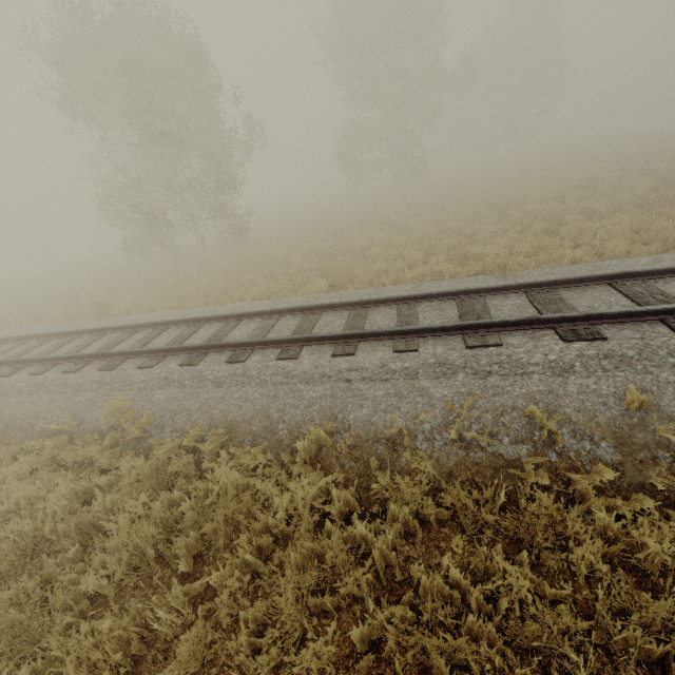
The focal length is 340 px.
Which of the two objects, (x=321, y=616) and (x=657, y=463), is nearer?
(x=321, y=616)

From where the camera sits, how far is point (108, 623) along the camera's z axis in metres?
3.09

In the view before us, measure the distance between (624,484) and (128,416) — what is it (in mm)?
6968

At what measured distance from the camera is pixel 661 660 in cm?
252

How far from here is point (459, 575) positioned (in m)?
3.07

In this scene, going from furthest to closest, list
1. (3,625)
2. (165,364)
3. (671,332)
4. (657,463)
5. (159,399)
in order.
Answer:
1. (165,364)
2. (159,399)
3. (671,332)
4. (657,463)
5. (3,625)

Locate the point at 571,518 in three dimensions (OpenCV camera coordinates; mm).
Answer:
(2197, 1701, 3174)

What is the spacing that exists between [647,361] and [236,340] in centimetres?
664

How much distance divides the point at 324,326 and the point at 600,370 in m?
4.73

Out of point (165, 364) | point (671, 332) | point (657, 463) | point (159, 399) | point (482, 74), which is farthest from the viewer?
point (482, 74)

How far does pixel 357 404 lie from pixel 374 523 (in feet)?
5.20

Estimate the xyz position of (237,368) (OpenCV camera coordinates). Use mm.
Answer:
(-1875, 585, 6348)

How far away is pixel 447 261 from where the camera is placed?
35.7 ft

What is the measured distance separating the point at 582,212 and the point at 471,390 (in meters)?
11.2

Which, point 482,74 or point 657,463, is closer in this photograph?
point 657,463

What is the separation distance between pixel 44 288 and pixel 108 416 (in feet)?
68.4

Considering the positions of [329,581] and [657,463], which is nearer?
[329,581]

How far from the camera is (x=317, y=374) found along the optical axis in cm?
573

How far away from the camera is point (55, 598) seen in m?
3.51

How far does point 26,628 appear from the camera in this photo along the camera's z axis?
3.24 meters

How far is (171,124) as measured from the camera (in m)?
16.4
